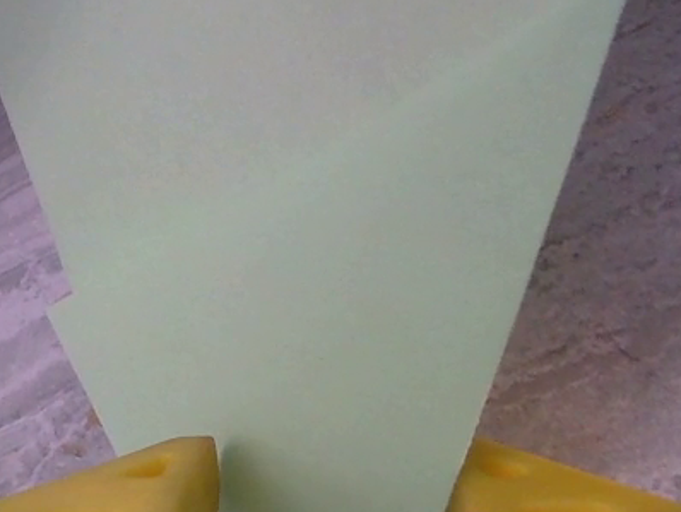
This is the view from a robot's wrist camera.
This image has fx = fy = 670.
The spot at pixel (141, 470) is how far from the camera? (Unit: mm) I'd estimate 81 mm.
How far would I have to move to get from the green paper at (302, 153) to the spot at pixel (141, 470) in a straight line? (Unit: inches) I get 2.1 in.
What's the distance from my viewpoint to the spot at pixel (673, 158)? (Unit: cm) Somewhere near 10.3 cm.
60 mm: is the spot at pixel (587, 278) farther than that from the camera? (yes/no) yes
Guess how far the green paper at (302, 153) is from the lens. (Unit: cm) Roughly 10.9 cm from the viewpoint.
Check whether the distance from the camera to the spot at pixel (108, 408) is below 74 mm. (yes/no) no
